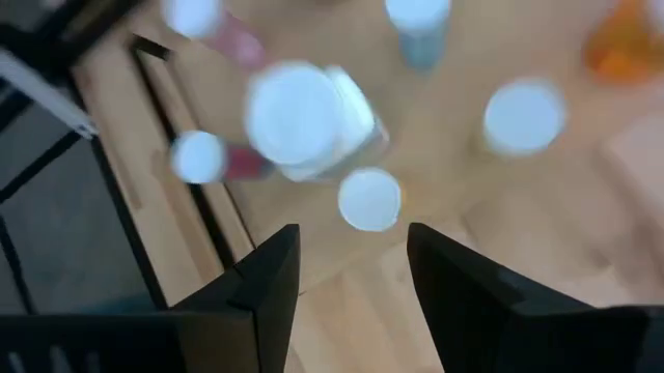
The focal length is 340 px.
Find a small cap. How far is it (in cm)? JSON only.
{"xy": [199, 149], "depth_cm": 16.5}
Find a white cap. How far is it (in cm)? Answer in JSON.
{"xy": [526, 110], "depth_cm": 12.1}
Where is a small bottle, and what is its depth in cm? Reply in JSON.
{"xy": [418, 16], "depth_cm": 13.3}
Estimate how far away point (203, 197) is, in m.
0.197
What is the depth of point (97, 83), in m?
0.467
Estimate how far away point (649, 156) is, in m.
0.273
